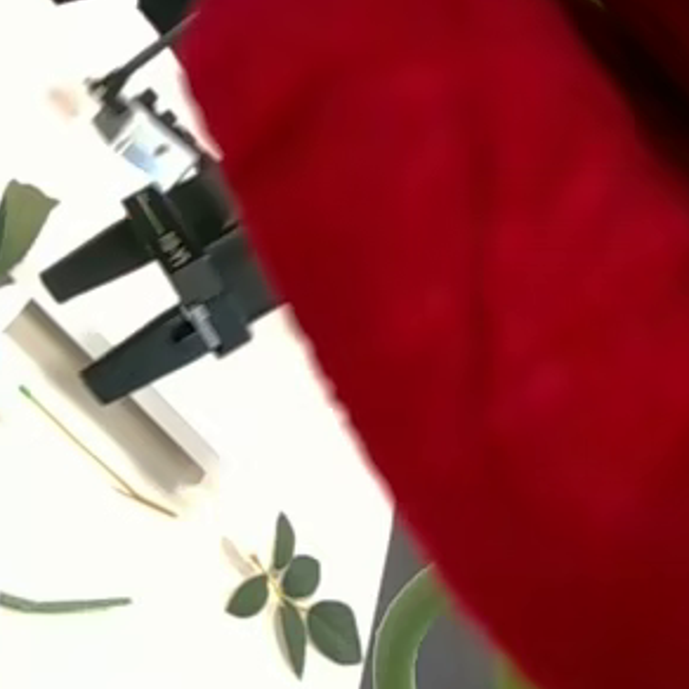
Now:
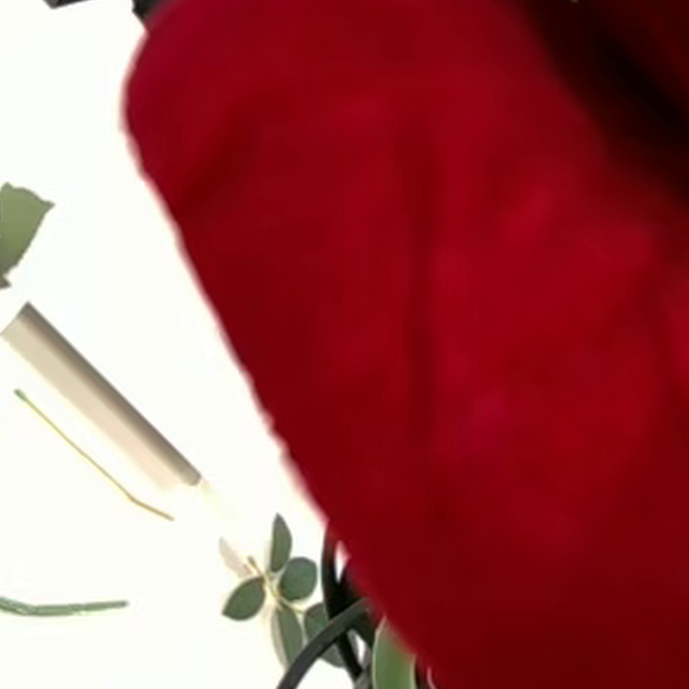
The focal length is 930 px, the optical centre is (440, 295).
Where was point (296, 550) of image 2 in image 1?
[299, 548]
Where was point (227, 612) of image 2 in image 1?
[230, 609]
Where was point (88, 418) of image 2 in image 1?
[92, 415]
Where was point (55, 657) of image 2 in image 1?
[59, 654]
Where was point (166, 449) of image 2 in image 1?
[169, 446]
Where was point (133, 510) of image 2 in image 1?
[136, 507]
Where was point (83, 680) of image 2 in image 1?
[87, 677]
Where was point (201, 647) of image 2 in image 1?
[204, 645]
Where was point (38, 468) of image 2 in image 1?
[42, 465]
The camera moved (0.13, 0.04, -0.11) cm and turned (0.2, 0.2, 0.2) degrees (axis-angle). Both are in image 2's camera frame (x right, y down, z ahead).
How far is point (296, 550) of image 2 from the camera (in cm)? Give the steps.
Same point in image 1: (299, 548)
Lens distortion: small
Without the rotation = (299, 548) rotated by (-0.2, -0.2, -0.2) degrees = (296, 552)
Shift in y = 552 − 550 = 2 px, too small to triangulate
Estimated depth ≈ 75.9 cm
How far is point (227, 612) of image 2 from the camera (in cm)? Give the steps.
Same point in image 1: (230, 609)
Lens distortion: small
Without the rotation = (230, 609) rotated by (-0.2, -0.2, -0.2) degrees = (227, 614)
Shift in y = 614 − 612 = 2 px, too small to triangulate
Estimated depth ≈ 65.0 cm
